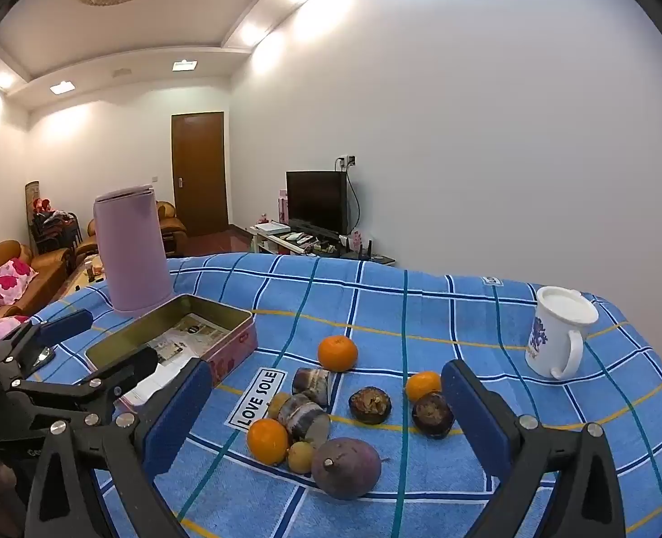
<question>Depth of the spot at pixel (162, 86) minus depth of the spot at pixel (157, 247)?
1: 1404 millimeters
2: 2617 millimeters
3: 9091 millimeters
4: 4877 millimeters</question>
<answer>2</answer>
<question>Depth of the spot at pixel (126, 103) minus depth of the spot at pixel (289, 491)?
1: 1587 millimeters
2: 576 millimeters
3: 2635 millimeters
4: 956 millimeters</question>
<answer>3</answer>
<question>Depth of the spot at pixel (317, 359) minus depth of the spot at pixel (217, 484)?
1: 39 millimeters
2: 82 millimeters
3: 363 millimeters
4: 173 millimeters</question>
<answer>4</answer>
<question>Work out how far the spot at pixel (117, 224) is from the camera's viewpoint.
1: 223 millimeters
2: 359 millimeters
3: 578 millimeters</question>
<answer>2</answer>
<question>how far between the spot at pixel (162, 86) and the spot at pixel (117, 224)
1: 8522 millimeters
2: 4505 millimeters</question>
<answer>2</answer>
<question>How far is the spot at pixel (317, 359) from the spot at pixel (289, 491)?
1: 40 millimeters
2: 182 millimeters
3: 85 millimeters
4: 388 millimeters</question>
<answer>2</answer>
